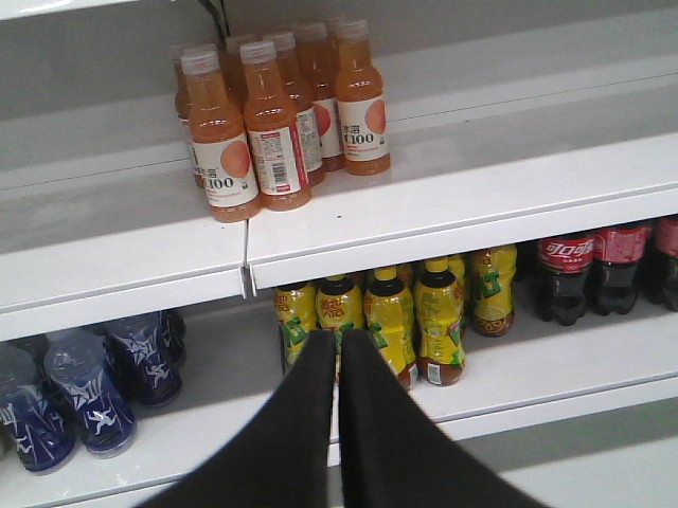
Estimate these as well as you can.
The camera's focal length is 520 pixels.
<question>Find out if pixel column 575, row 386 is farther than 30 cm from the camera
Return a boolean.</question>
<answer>True</answer>
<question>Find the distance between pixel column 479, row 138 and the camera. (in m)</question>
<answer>0.792 m</answer>
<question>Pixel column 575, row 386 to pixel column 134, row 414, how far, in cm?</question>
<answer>62.8 cm</answer>
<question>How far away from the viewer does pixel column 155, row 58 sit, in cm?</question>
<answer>77.5 cm</answer>
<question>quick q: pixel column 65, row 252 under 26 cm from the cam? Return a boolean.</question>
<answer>False</answer>
